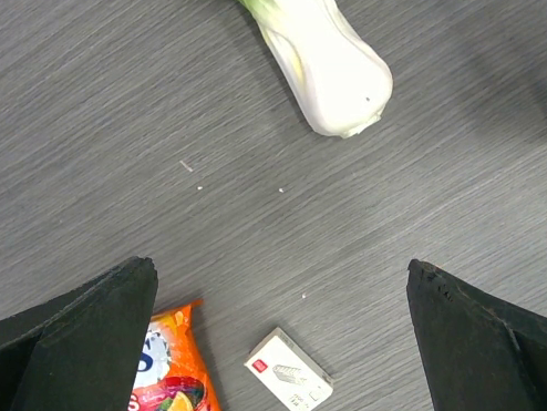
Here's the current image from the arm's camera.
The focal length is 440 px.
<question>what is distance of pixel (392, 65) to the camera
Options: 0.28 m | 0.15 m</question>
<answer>0.28 m</answer>
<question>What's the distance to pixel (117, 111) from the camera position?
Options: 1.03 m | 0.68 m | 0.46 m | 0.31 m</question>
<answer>0.31 m</answer>
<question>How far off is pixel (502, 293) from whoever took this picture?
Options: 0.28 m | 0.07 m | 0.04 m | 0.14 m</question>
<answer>0.28 m</answer>
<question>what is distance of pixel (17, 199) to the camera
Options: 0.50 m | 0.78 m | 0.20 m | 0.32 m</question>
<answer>0.32 m</answer>
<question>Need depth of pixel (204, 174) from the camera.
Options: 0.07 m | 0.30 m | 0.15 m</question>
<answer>0.30 m</answer>
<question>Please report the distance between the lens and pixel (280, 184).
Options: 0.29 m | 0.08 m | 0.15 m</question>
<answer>0.29 m</answer>
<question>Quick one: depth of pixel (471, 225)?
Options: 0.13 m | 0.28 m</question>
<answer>0.28 m</answer>
